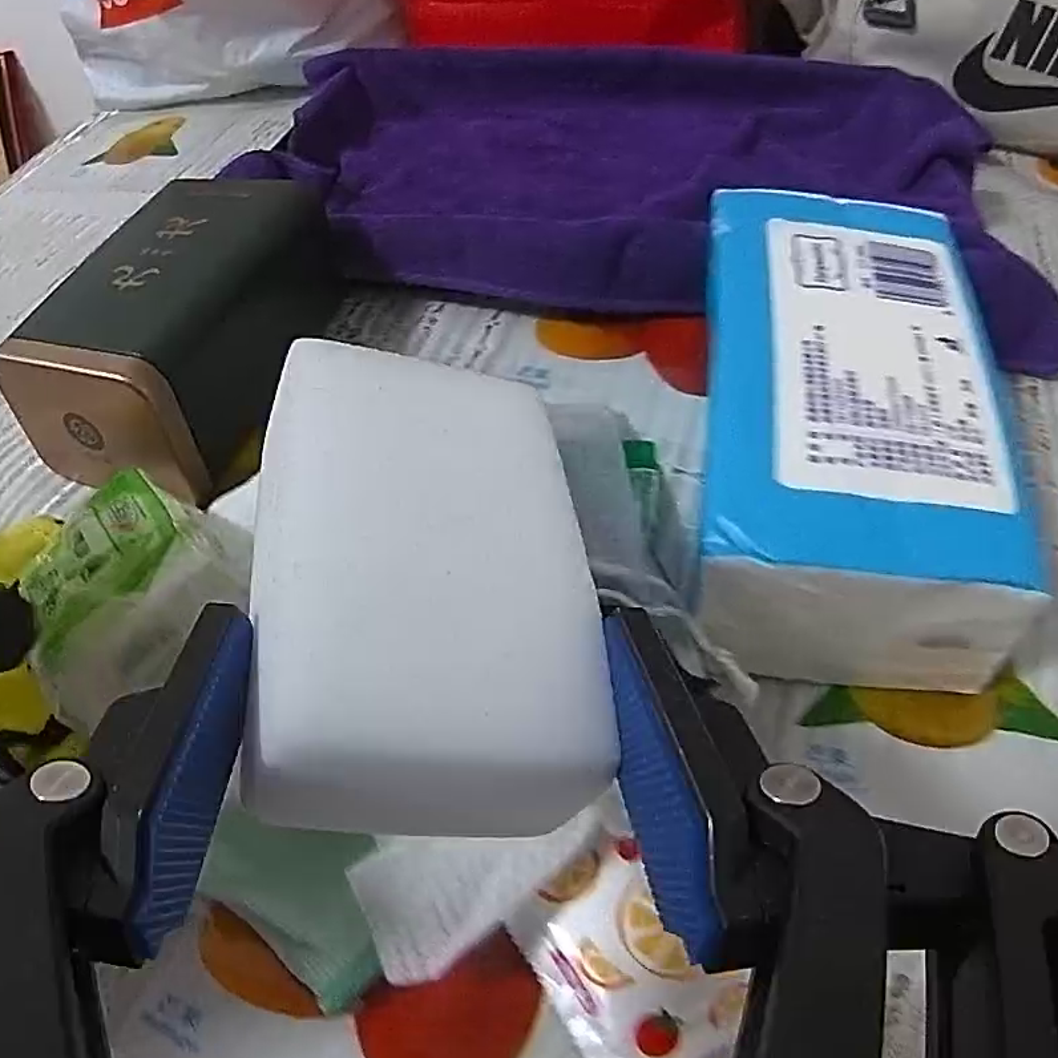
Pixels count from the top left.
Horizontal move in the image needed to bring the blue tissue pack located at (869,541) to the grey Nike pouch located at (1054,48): right.
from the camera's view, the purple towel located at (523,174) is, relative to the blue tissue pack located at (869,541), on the left.
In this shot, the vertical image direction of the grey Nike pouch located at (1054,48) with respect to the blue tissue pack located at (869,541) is up.
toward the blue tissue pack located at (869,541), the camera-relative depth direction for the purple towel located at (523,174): closer
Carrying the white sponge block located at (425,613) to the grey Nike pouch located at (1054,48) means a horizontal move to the right in the frame.
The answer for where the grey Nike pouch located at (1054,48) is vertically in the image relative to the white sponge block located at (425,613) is up.
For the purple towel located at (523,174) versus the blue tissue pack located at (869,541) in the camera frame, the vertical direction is up.
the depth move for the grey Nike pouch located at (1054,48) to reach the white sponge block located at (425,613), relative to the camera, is closer
